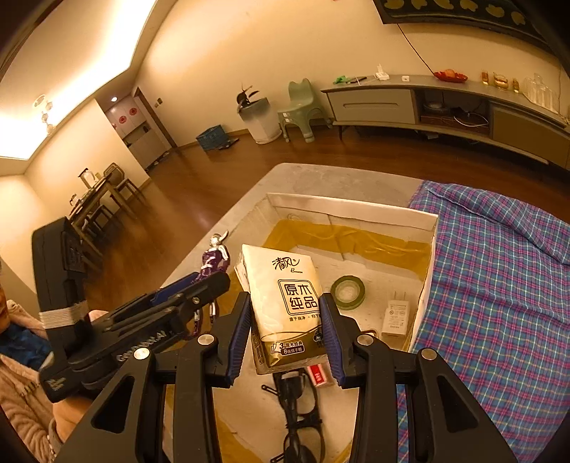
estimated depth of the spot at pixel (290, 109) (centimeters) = 159.3
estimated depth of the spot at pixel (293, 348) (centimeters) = 9.9
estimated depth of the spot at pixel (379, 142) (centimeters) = 134.7
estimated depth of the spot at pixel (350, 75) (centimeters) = 126.7
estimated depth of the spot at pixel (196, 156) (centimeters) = 307.5
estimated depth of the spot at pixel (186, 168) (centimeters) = 287.4
